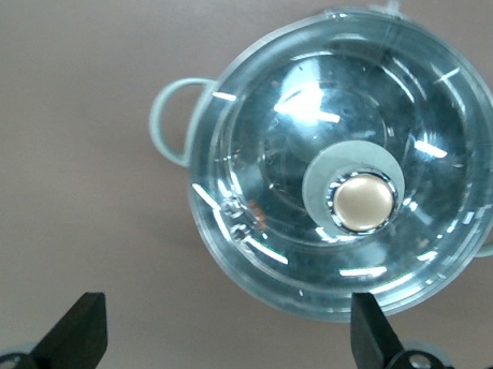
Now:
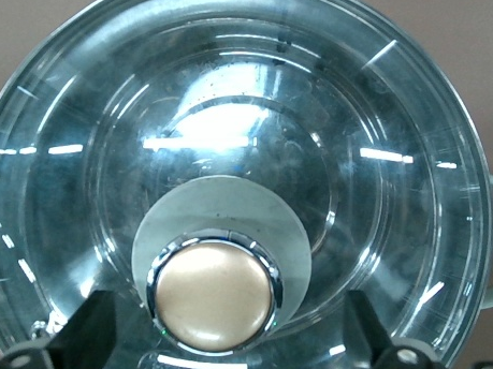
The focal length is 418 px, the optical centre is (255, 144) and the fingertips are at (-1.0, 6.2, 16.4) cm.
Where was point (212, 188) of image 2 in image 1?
[361, 147]
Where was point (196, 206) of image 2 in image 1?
[351, 155]
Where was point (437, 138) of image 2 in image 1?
[480, 147]
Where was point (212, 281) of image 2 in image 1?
[367, 194]
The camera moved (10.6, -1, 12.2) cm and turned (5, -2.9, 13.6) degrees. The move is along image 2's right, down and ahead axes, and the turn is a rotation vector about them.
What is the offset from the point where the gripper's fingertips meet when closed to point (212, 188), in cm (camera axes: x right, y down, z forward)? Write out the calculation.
Same point in image 1: (361, 147)
Lens distortion: small
Corrected for the turn = (361, 147) rotated by (-5, 2.9, -13.6) degrees = (386, 156)
Shift in x = 386 - 212 = 174 px
Pixels from centre = 386 - 255 = 131 px
Depth = (focal length × move right - pixels from centre × move ahead) / shift = (418 × 10.6 - 131 × 12.2) / 174 = (4430.8 - 1598.2) / 174 = 2832.6 / 174 = 16.3 cm
Right of the camera = (x - centre x) × depth / focal length = (212 - 255) × 16.3 / 418 = -1.7 cm
Down from the camera = (y - centre y) × depth / focal length = (188 - 144) × 16.3 / 418 = 1.7 cm
Offset = (right, down, depth) - fingertips = (-1.7, 1.7, 16.3) - (-1.0, 6.2, 16.4) = (-0.7, -4.5, -0.1) cm
Would the fingertips close on that exact spot? no
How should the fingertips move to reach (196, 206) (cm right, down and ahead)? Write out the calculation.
Same point in image 1: (351, 155)
Lens distortion: small
Corrected for the turn = (351, 155) rotated by (-5, 2.9, -13.6) degrees = (378, 166)
Shift in x = 378 - 196 = 182 px
Pixels from centre = 378 - 255 = 123 px
Depth = (focal length × move right - pixels from centre × move ahead) / shift = (418 × 10.6 - 123 × 12.2) / 182 = (4430.8 - 1500.6) / 182 = 2930.2 / 182 = 16.1 cm
Right of the camera = (x - centre x) × depth / focal length = (196 - 255) × 16.1 / 418 = -2.3 cm
Down from the camera = (y - centre y) × depth / focal length = (206 - 144) × 16.1 / 418 = 2.4 cm
Offset = (right, down, depth) - fingertips = (-2.3, 2.4, 16.1) - (-1.0, 6.2, 16.4) = (-1.3, -3.8, -0.3) cm
Would the fingertips close on that exact spot? no
